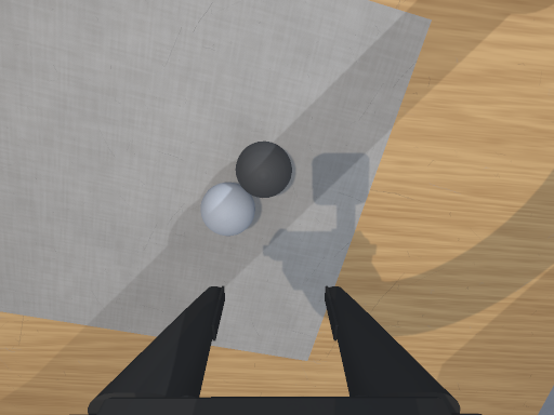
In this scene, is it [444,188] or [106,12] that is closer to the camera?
[106,12]

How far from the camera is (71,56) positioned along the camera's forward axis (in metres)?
0.218

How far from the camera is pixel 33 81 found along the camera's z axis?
223mm

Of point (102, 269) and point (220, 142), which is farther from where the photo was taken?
point (102, 269)

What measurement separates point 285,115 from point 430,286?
220 mm

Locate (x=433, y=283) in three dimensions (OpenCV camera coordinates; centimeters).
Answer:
(15.5, 7.6, 29.9)

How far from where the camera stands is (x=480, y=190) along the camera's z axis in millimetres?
266

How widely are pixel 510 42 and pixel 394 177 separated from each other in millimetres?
127

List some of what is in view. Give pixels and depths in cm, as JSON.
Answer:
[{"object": "ball", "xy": [263, 169], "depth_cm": 20.8}]

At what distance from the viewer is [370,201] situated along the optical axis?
0.266 m

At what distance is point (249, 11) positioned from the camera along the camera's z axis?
0.212 metres

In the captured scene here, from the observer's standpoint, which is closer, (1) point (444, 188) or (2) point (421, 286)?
(1) point (444, 188)

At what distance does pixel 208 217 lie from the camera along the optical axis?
0.223 metres

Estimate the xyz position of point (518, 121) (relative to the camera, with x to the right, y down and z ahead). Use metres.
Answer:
(0.198, -0.070, 0.247)

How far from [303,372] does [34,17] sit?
392 millimetres

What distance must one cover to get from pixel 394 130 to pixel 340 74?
0.064 meters

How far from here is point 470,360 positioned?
0.336 meters

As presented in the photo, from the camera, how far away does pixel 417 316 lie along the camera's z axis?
1.023 feet
